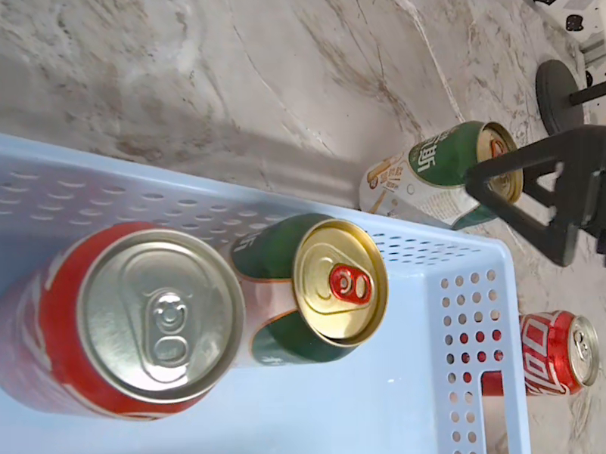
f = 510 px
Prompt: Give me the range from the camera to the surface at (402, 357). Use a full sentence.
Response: From the viewpoint of this photo, the surface at (402, 357) is 389 mm away.

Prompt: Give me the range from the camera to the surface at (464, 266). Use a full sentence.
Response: From the viewpoint of this photo, the surface at (464, 266) is 385 mm away.

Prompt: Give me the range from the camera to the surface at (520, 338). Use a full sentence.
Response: From the viewpoint of this photo, the surface at (520, 338) is 354 mm away.

